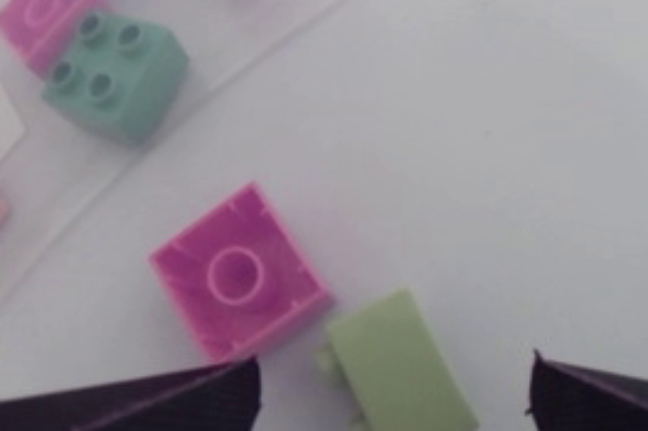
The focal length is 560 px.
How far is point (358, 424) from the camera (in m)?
0.109
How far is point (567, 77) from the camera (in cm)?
15.4
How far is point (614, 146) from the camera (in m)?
0.148
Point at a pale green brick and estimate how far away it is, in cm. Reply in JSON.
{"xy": [405, 380], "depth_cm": 10.3}
